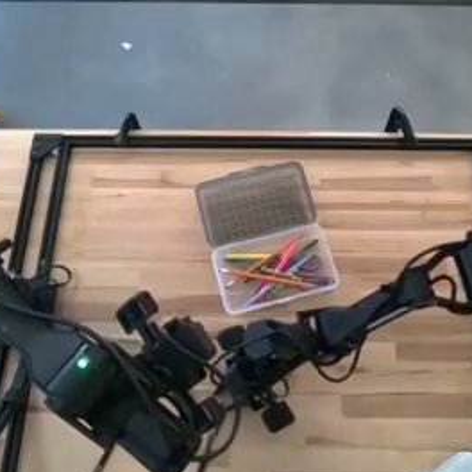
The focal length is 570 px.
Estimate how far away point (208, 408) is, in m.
0.65
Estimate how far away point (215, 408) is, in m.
0.66
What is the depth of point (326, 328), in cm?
87.7
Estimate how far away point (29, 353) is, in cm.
54.3
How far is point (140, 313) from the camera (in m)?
0.67
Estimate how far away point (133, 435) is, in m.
0.55
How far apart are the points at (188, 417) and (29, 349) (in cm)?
20.8
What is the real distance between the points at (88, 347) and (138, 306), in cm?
14.6
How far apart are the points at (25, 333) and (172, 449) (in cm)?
18.1
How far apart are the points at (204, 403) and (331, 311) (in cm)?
28.8
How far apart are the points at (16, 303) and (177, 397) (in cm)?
21.7
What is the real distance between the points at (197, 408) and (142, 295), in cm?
14.6
